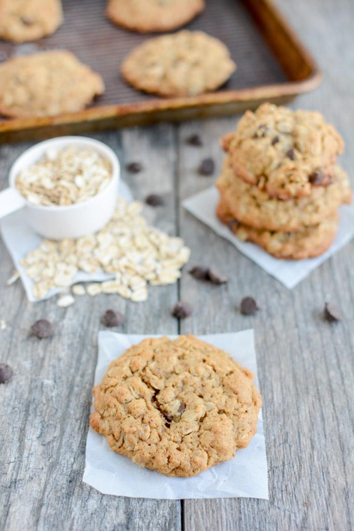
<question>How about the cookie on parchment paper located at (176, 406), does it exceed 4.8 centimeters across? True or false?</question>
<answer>true</answer>
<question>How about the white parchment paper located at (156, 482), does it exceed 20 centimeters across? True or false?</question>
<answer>false</answer>
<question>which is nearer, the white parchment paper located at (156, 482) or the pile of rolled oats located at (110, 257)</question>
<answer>The white parchment paper.</answer>
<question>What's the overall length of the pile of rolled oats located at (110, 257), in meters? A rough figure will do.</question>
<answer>Best guess, 0.11 meters.</answer>
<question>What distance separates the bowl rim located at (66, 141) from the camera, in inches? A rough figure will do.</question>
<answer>Approximately 21 inches.</answer>
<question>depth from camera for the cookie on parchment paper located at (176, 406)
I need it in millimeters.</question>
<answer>Maybe 435 millimeters.</answer>
